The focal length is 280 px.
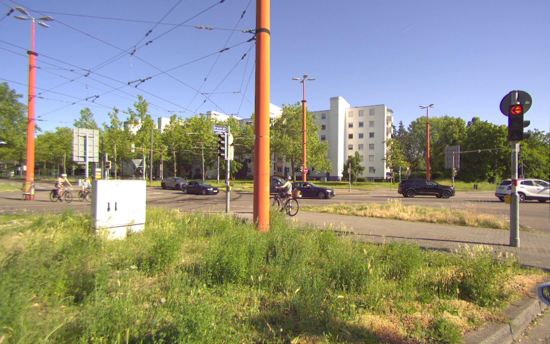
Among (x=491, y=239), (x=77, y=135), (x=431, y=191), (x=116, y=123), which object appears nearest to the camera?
(x=491, y=239)

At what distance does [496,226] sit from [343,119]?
67713 mm

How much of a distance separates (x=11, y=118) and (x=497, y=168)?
331 ft

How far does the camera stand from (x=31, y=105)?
65.9ft

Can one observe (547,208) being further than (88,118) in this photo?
No

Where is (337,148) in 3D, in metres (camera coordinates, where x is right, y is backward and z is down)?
(15.01, -70.47, -6.27)

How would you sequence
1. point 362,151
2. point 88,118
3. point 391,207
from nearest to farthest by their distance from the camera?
point 391,207, point 88,118, point 362,151

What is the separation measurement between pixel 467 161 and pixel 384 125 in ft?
66.9

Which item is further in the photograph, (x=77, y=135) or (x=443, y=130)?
(x=443, y=130)

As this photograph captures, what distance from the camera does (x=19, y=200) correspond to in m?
18.0

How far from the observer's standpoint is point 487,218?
946 cm

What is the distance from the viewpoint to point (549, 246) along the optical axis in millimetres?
6414

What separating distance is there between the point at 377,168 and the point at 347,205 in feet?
198

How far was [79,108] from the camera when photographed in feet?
180

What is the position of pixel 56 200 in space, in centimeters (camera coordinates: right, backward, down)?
(-1427, -1822, 164)

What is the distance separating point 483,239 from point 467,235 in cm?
41

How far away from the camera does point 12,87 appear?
55693 mm

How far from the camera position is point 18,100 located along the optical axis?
188 ft

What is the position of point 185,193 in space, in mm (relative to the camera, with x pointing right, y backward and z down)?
(-8996, -27603, 1774)

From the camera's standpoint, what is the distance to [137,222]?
7243mm

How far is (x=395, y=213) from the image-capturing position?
11483 millimetres

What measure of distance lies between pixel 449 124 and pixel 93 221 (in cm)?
8553

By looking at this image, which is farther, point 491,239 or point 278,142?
point 278,142
